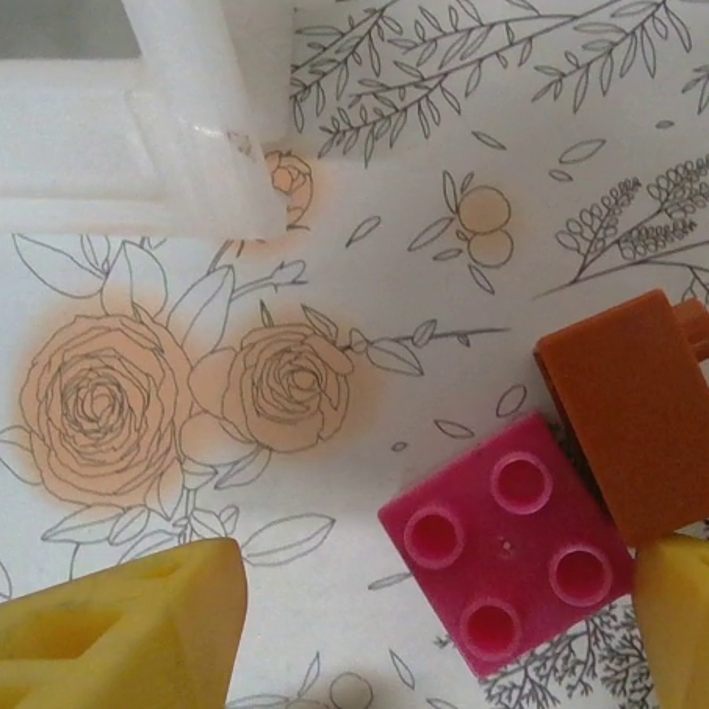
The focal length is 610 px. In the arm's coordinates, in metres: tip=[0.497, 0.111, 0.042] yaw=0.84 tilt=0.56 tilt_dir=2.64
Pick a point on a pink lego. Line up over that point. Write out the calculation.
Pink lego: pixel (509, 545)
Spot straight below the gripper: (440, 564)
Error right in the image: about 0.011 m
Error up in the image: about 0.003 m
Image right, in the arm's axes = (cos(yaw), sin(yaw)) = (cos(0.84), sin(0.84)) = (0.667, 0.745)
Image up, in the arm's axes = (-sin(yaw), cos(yaw)) = (-0.745, 0.667)
Move = error right * image right + error up * image up = 0.011 * (0.667, 0.745) + 0.003 * (-0.745, 0.667) = (0.005, 0.010) m
Goal = tip + move = (0.497, 0.111) + (0.005, 0.010) = (0.502, 0.121) m
Distance to move = sqrt(0.005^2 + 0.010^2) = 0.011 m
Lined up before moving (within 0.02 m)? 0.011 < 0.02, so yes
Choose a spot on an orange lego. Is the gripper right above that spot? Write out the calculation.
Orange lego: pixel (669, 451)
Spot straight below the gripper: (440, 564)
Error right in the image: about 0.034 m
Error up in the image: about 0.018 m
Image right, in the arm's axes = (cos(yaw), sin(yaw)) = (cos(0.84), sin(0.84)) = (0.667, 0.745)
Image up, in the arm's axes = (-sin(yaw), cos(yaw)) = (-0.745, 0.667)
Move = error right * image right + error up * image up = 0.034 * (0.667, 0.745) + 0.018 * (-0.745, 0.667) = (0.009, 0.037) m
Goal = tip + move = (0.497, 0.111) + (0.009, 0.037) = (0.506, 0.148) m
Distance to move = sqrt(0.009^2 + 0.037^2) = 0.038 m
Lined up (within 0.02 m)? 0.038 >= 0.02, so no
